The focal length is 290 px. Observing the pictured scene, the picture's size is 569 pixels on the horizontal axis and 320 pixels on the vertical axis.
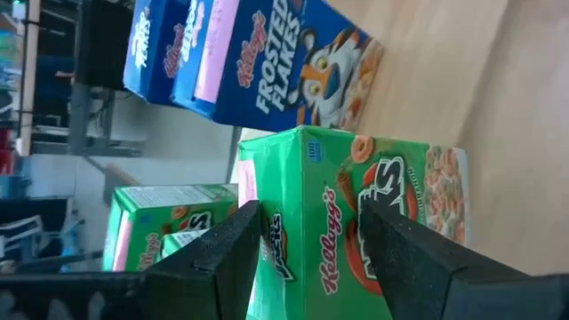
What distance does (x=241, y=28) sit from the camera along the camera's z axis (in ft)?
0.393

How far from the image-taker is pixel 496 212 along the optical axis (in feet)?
0.625

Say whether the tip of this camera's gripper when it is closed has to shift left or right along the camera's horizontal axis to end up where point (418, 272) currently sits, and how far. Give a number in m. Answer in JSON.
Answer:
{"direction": "right", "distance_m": 0.022}

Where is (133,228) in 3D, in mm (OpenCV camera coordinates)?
(-99, 42, 184)

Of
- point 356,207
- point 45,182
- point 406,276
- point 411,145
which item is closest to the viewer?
point 406,276

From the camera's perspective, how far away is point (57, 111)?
2.443 m

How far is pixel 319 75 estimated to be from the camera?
0.164 meters

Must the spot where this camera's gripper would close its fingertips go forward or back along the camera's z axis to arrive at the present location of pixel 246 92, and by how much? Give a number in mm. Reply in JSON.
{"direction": "forward", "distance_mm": 24}

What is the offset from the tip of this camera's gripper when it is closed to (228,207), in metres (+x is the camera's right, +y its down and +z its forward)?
(-0.058, 0.018, 0.127)

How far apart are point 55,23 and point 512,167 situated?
315.3cm

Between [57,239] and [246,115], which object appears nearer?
[246,115]

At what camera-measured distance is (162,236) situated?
20.0cm

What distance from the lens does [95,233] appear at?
10.946 ft

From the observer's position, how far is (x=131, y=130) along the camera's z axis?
2.774 m

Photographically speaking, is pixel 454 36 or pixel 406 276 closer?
pixel 406 276

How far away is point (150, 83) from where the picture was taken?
6.89 inches

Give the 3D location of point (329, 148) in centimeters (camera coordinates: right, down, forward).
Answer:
(1.4, -0.5, 9.8)

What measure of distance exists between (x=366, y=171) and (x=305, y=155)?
3.0 centimetres

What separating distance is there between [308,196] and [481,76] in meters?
0.143

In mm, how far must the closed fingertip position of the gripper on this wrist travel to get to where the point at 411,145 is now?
54

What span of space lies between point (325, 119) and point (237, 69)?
74mm

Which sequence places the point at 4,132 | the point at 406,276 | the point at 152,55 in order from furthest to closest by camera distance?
1. the point at 4,132
2. the point at 152,55
3. the point at 406,276

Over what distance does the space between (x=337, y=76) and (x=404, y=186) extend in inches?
3.29

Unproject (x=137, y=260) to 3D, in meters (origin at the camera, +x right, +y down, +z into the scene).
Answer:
(-0.101, 0.066, 0.193)

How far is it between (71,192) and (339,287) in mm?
4308

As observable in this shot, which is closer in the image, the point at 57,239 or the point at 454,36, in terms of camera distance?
the point at 454,36

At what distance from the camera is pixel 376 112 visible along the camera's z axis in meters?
0.204
